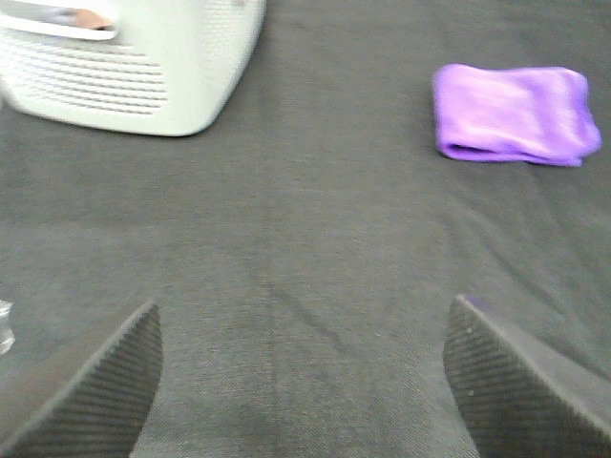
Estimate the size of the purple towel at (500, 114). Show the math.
Real size ≈ 17.4 cm
Endpoints: (436, 112), (592, 117)
Size in pixels = √((592 − 436)² + (117 − 112)²) = 156 px
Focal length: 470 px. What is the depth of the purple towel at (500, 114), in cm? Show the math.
Depth = focal length × real size / size in pixels = 470 × 17.4 / 156 = 52.4 cm
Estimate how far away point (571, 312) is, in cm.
40.7
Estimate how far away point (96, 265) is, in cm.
41.6
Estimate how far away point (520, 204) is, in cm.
48.2
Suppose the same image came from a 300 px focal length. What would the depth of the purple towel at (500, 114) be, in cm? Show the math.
Depth = focal length × real size / size in pixels = 300 × 17.4 / 156 = 33.5 cm
